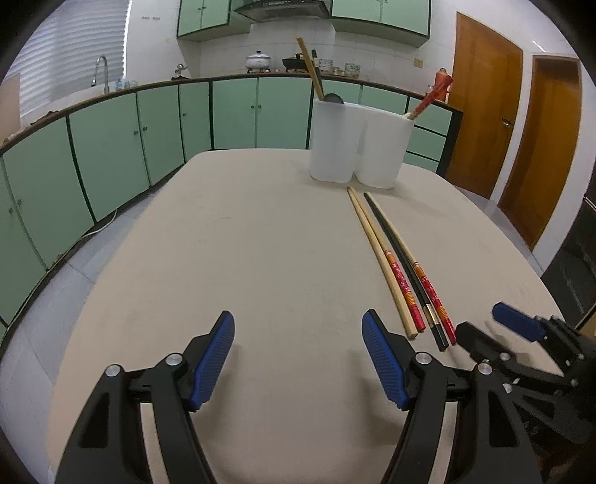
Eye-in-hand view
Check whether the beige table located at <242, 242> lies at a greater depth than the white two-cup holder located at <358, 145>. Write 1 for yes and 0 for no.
0

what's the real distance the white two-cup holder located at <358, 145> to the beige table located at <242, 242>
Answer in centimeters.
~21.8 centimeters

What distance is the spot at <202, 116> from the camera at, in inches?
~63.4 inches

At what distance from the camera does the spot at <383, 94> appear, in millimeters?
~1300 millimeters

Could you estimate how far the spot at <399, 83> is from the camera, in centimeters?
~155.0 centimeters

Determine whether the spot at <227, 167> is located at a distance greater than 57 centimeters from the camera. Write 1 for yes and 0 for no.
0

